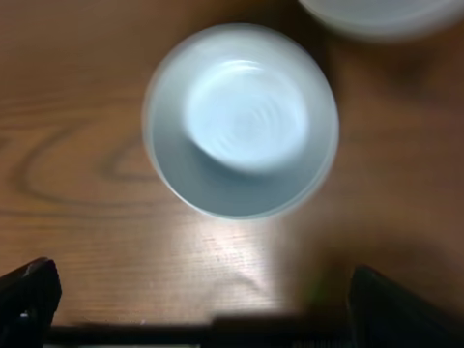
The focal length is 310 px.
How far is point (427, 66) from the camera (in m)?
0.20
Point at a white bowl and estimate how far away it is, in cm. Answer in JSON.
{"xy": [242, 122], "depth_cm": 24.0}
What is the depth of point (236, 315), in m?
0.27
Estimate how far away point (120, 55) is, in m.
0.25
